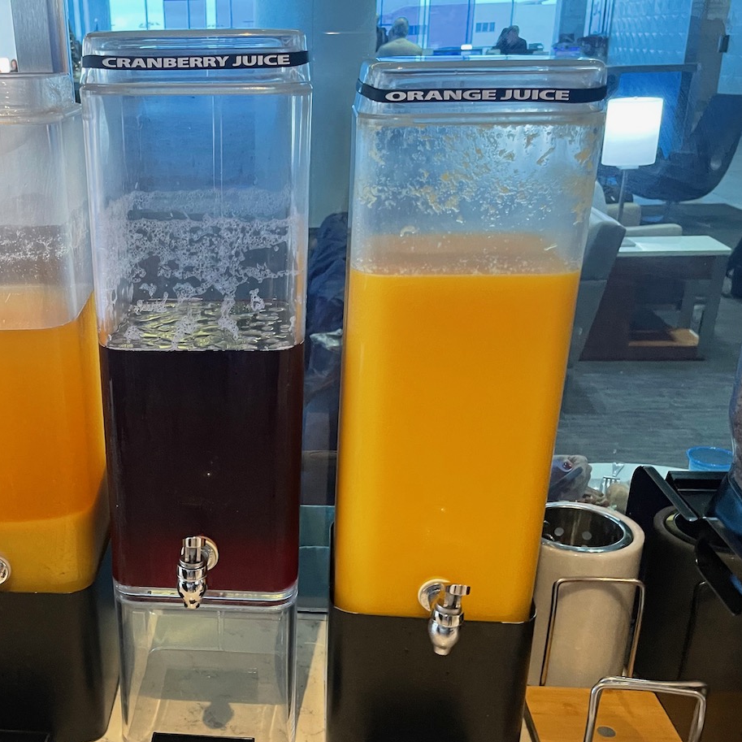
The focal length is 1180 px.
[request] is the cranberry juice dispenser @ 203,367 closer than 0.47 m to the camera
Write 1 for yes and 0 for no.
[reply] 0
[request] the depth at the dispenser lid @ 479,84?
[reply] ~0.863 m
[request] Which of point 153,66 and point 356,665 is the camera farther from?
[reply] point 356,665
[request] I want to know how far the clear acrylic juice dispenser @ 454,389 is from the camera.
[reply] ~0.934 m
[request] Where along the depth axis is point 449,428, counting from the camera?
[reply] ~0.948 m
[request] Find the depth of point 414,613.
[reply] ~1.031 m
